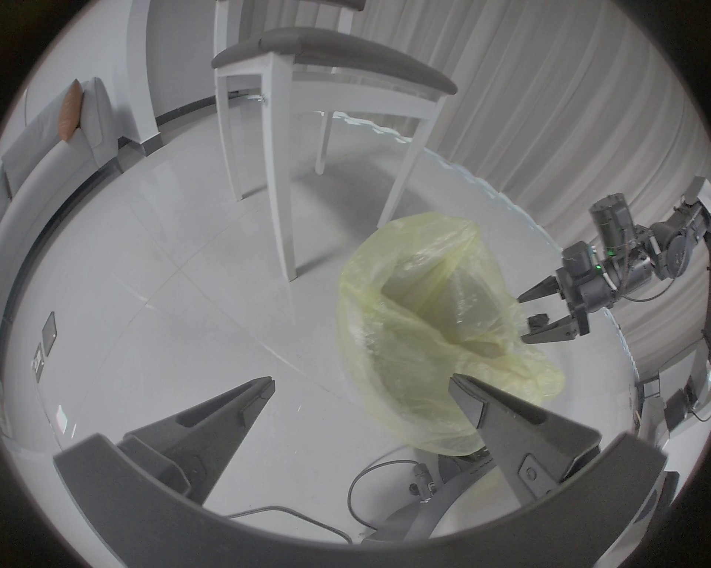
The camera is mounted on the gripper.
<question>Depth check: is the point at (427, 453) in front of the point at (295, 224) from the camera's point of view? (yes/no)</question>
<answer>yes</answer>
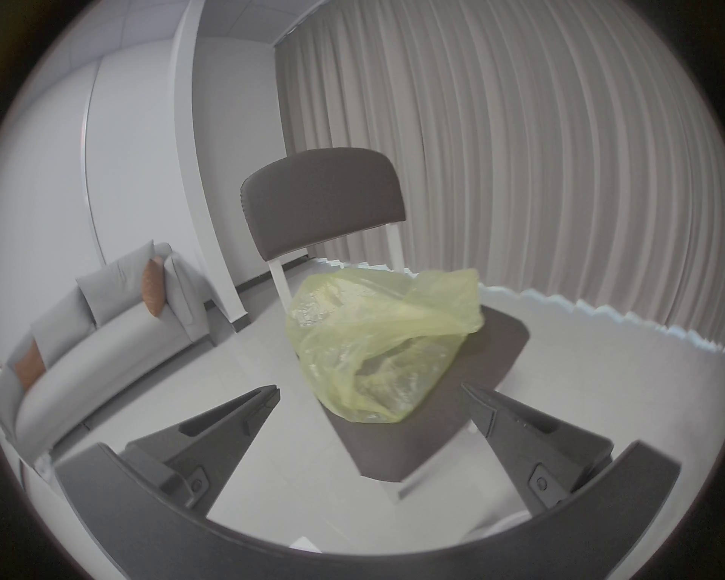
<question>Depth check: is the point at (206, 167) in front of the point at (236, 181) from the camera's point of view? (yes/no)</question>
<answer>yes</answer>
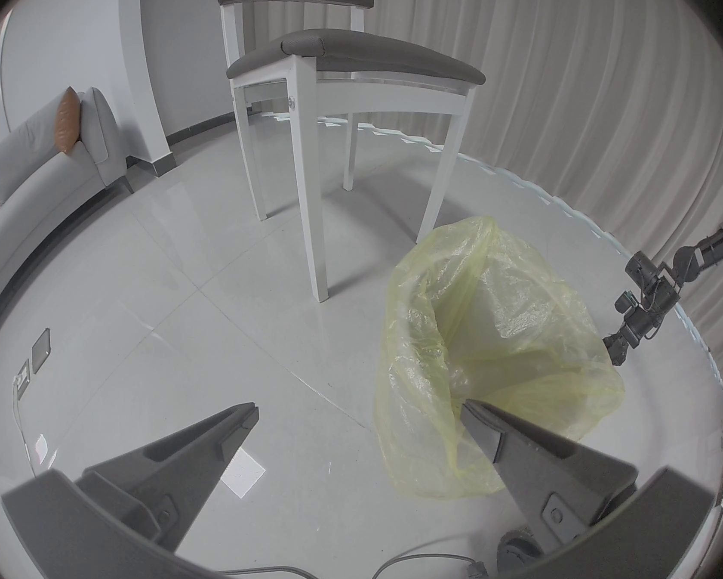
<question>Depth check: is the point at (346, 497) in front of the point at (497, 143) from the camera's point of view? (yes/no)</question>
<answer>yes</answer>
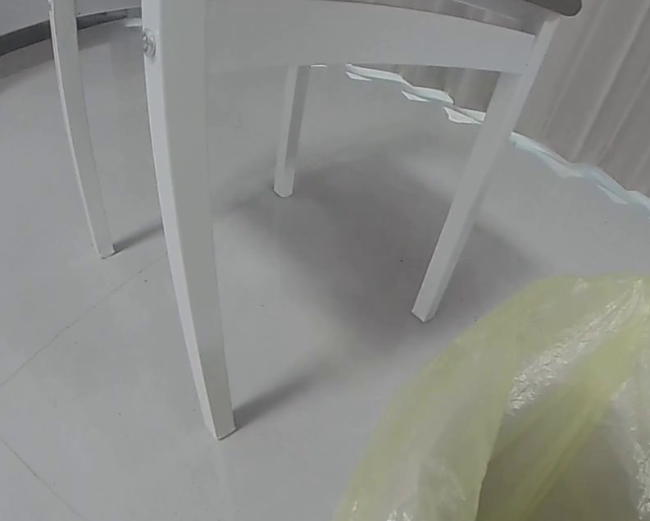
<question>Depth check: is the point at (311, 372) in front of the point at (161, 495) from the camera's point of view? (yes/no)</question>
<answer>no</answer>
